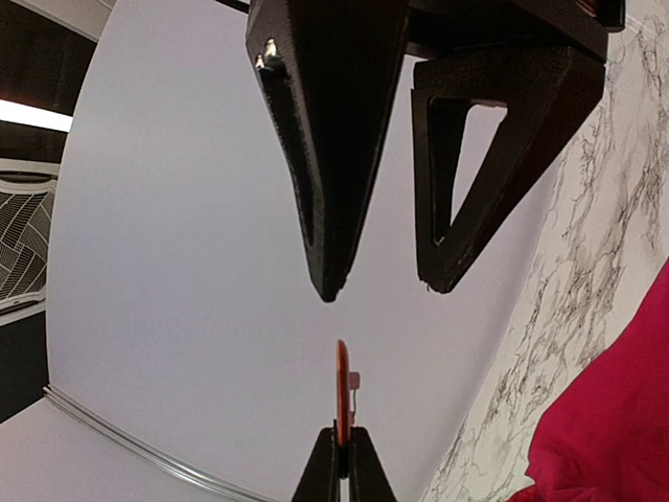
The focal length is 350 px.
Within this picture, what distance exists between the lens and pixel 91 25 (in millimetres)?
1422

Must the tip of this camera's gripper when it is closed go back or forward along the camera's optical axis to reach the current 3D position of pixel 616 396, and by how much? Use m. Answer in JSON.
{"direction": "forward", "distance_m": 0.128}

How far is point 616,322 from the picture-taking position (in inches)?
10.57

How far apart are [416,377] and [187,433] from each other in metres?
0.50

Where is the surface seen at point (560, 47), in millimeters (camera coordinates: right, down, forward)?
(48, -46, 57)

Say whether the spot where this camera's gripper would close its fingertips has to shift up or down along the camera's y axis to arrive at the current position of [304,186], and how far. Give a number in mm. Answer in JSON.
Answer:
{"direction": "up", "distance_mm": 72}

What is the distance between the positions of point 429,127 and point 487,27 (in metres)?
0.05

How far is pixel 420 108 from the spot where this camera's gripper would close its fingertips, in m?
0.11

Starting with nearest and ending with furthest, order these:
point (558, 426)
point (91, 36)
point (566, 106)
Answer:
point (566, 106) < point (558, 426) < point (91, 36)

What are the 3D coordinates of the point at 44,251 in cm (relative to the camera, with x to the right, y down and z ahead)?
(-192.8, -4.2, 173.5)

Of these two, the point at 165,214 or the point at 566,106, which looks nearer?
the point at 566,106

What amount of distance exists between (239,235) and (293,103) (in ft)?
1.70

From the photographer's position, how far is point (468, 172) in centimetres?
52.7

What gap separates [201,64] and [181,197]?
25.1cm

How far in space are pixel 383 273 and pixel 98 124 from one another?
647 millimetres

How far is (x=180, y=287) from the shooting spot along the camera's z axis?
0.61 m

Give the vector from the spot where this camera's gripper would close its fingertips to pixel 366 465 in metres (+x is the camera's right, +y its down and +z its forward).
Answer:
(0.005, -0.006, -0.023)

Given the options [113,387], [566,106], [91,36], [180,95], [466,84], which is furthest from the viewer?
[91,36]

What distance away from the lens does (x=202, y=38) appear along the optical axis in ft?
1.77

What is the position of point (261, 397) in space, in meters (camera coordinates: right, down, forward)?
(-0.149, 0.263, 0.619)

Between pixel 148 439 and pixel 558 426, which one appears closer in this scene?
pixel 558 426

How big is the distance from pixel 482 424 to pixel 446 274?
0.49 meters

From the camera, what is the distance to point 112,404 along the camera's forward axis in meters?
0.67

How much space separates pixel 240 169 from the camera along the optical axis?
1.860 feet

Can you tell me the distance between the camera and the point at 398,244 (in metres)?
0.56

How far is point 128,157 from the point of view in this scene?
58.4 cm

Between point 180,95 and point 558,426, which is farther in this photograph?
point 180,95
